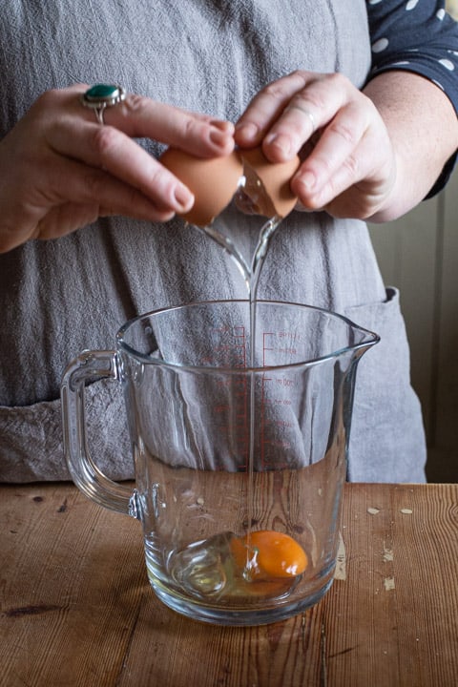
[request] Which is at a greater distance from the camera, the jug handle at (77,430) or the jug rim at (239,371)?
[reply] The jug handle.
